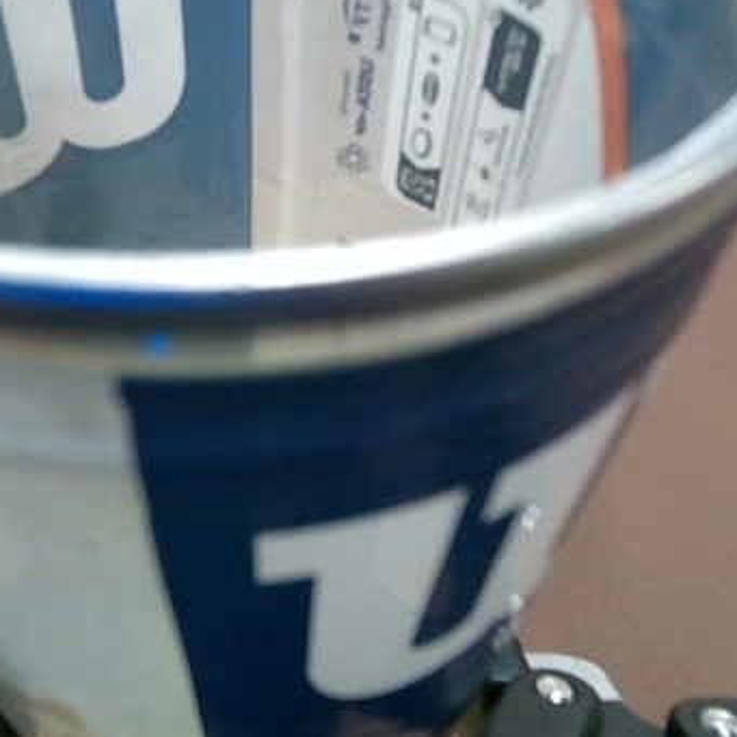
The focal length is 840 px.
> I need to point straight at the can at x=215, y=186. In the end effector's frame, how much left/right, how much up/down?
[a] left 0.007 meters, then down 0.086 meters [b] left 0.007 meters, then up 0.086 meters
b
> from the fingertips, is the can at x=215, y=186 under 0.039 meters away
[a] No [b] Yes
a
